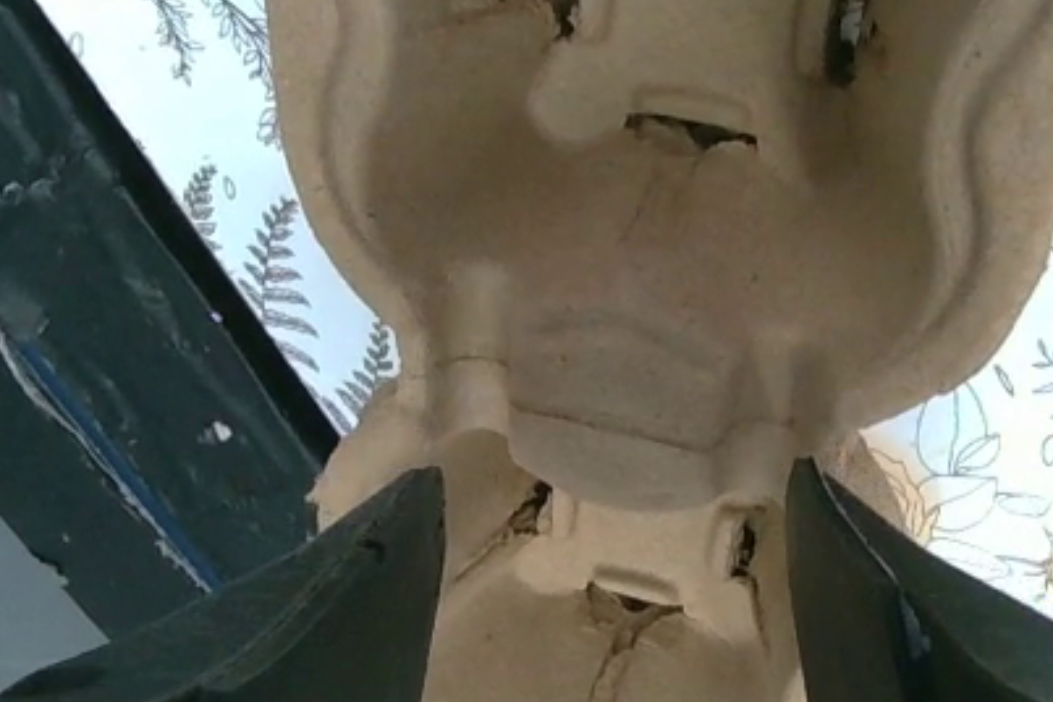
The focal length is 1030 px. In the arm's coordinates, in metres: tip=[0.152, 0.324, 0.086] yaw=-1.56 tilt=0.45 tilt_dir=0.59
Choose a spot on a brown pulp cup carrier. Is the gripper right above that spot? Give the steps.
Brown pulp cup carrier: at (695, 35)
Where the gripper would land: (629, 460)
Gap right in the image ≈ 0.001 m
Gap up in the image ≈ 0.055 m
Image right, in the arm's axes = (cos(yaw), sin(yaw)) = (cos(-1.56), sin(-1.56)) = (0.011, -1.000)
Image up, in the arm's axes = (-sin(yaw), cos(yaw)) = (1.000, 0.011)
Move = gap right × image right + gap up × image up = 0.001 × (0.011, -1.000) + 0.055 × (1.000, 0.011) = (0.055, 0.000) m
Goal = tip + move = (0.152, 0.324) + (0.055, 0.000) = (0.207, 0.324) m
Length of the move = √(0.055² + 0.000²) = 0.055 m
Lined up (within 0.02 m)? 0.055 ≥ 0.02, so no
